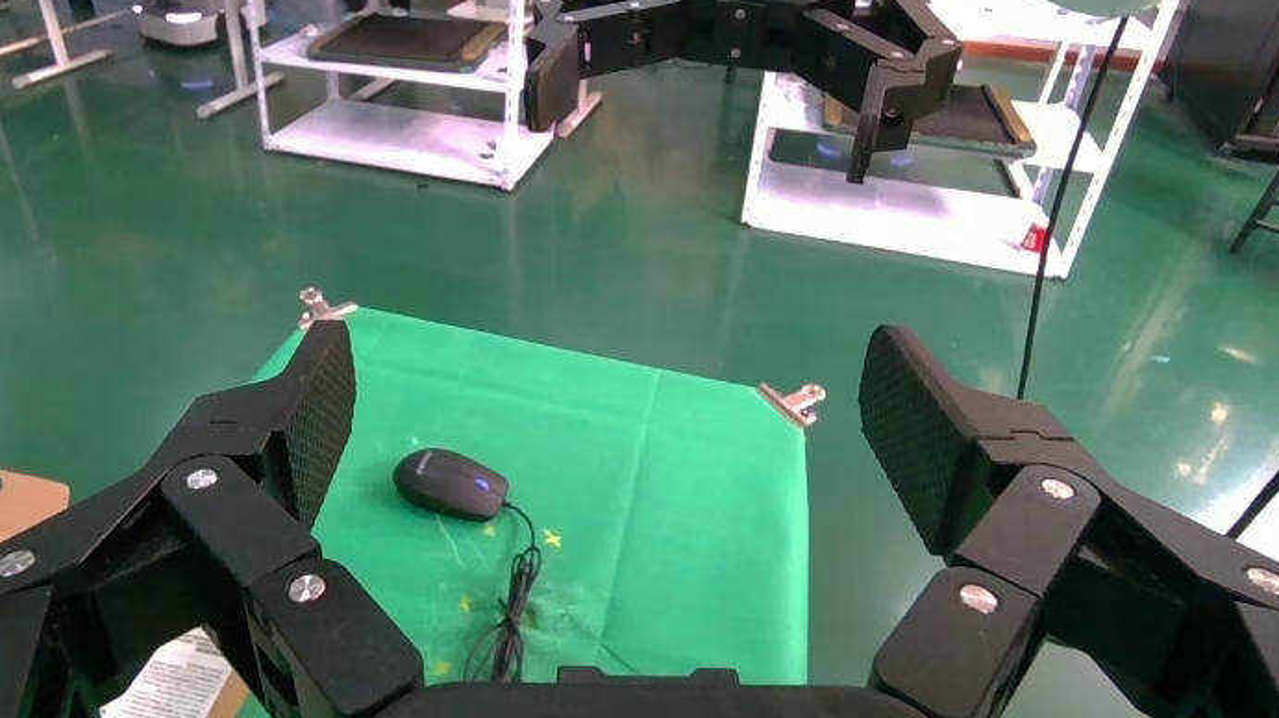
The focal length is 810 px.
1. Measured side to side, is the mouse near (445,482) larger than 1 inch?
Yes
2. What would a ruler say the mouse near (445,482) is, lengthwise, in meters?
0.101 meters
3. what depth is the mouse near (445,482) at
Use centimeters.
71.3 centimeters
